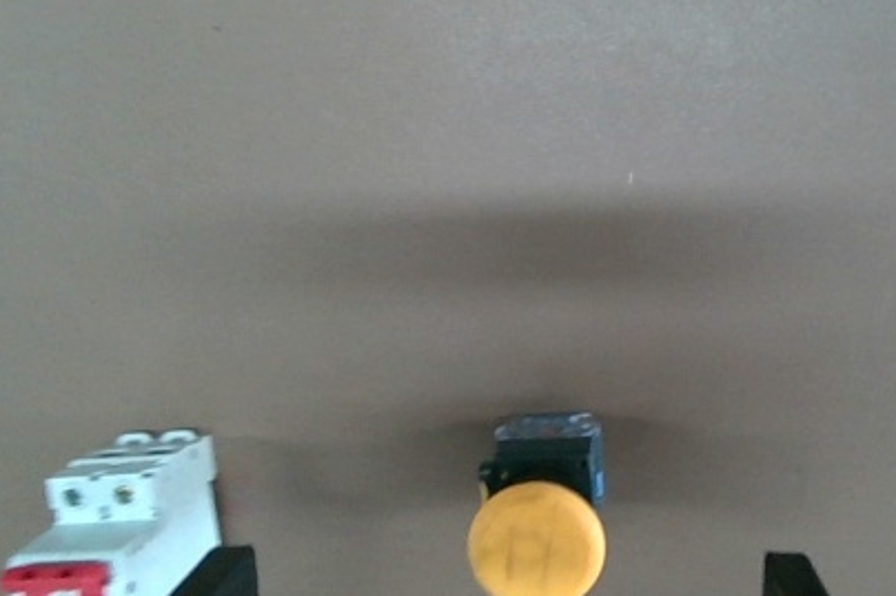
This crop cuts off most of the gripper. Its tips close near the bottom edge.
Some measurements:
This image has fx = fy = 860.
Aiming the end effector at the red button near 34,581 requires, in the camera image, a move down.
To line the gripper up with the white breaker, it needs to move 13.5 cm to the left.
Counting only the direction the gripper points, the yellow button near 537,537 is ahead of the jaw tips by 7.6 cm.
To be in line with the red button near 34,581, the fingertips should slide 15.1 cm to the left.
From the lens, the red button near 34,581 is about 25.6 cm away.
The remaining forward travel before the fingers are even with the white breaker is 11.8 cm.
